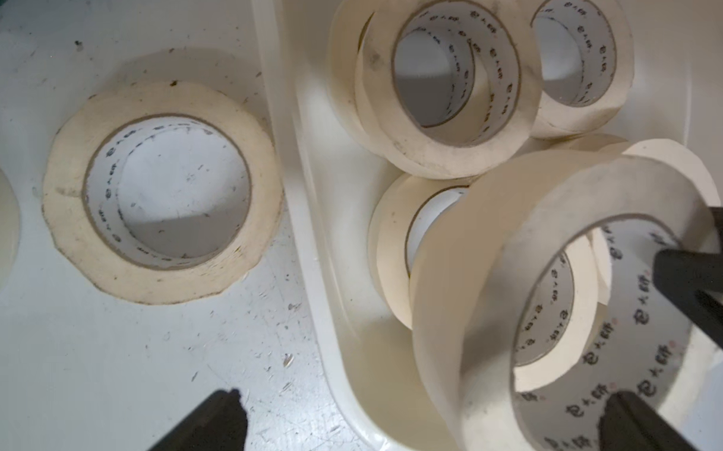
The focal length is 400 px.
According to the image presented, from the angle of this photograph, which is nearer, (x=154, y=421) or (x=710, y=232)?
(x=710, y=232)

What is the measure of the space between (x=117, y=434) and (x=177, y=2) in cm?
24.7

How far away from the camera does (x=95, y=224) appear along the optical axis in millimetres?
231

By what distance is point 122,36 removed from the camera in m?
0.258

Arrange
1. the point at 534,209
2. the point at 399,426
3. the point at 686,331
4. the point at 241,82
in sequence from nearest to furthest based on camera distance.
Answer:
the point at 534,209 < the point at 686,331 < the point at 399,426 < the point at 241,82

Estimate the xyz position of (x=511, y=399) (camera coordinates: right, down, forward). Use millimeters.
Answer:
(46, 49, 121)

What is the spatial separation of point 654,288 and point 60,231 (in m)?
0.279

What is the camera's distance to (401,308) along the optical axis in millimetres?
256

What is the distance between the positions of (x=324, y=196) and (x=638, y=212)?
0.647ft

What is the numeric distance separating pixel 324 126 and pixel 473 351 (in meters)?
0.198

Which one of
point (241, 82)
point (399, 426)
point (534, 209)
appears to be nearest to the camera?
point (534, 209)

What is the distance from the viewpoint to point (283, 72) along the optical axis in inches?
7.25

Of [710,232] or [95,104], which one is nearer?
[710,232]

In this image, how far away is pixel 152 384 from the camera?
0.897 ft

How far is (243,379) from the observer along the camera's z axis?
0.281 metres

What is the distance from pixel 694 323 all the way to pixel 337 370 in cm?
14.8

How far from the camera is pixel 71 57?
0.256 m

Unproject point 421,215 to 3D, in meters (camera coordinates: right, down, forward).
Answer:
(0.040, -0.006, 0.253)

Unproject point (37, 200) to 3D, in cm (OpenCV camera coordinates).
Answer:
(-18.0, -1.5, 25.8)

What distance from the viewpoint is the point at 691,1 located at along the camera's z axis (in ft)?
0.882

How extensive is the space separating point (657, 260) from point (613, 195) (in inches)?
1.45

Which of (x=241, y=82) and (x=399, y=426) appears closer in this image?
(x=399, y=426)

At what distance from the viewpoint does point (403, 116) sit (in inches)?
8.36
